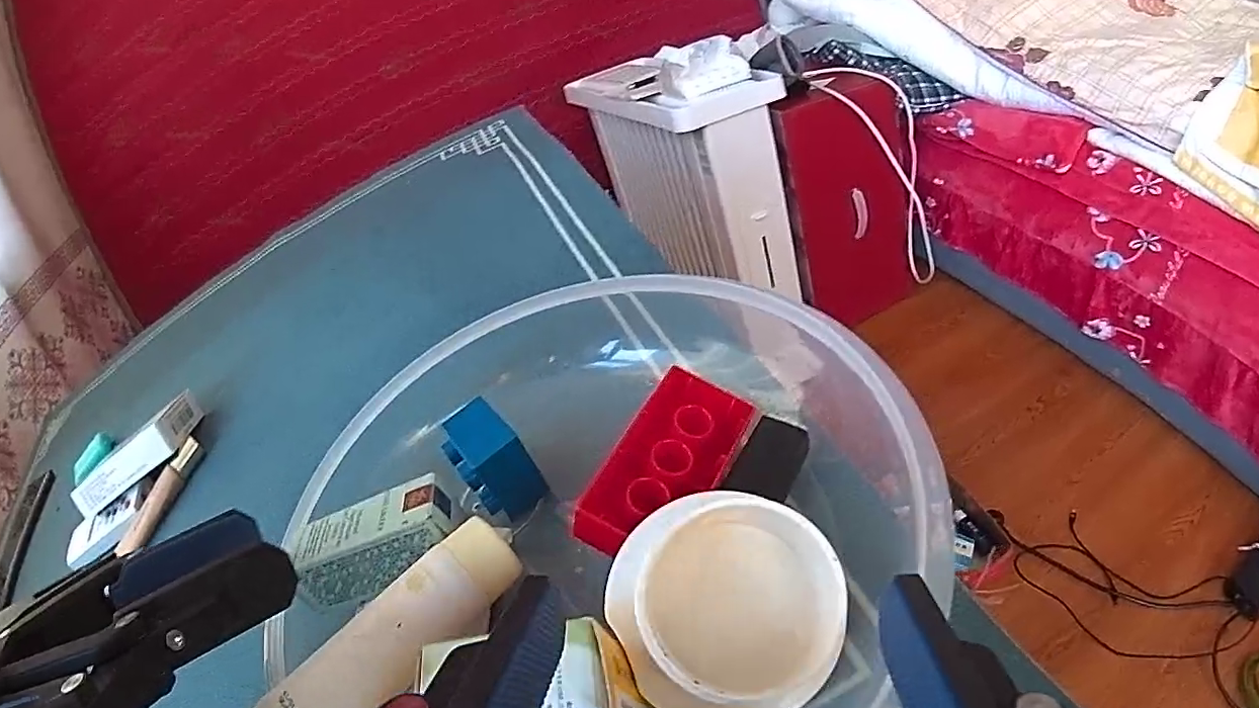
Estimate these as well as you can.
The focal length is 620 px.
To widen the gap between the white lid and the blue brick @ [495, 450], which way in the picture should the white lid be slid, left or right? Format: JSON
=> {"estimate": "right"}
Splitting the picture with one vertical line so the blue brick @ [495, 450] and the white lid land on different sides, which side gets the white lid: left or right? Format: JSON
=> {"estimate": "right"}
Suppose the planner flips the frame vertically. Which side, left or right, holds the bowl @ [895, 445]? Format: JSON
=> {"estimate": "right"}
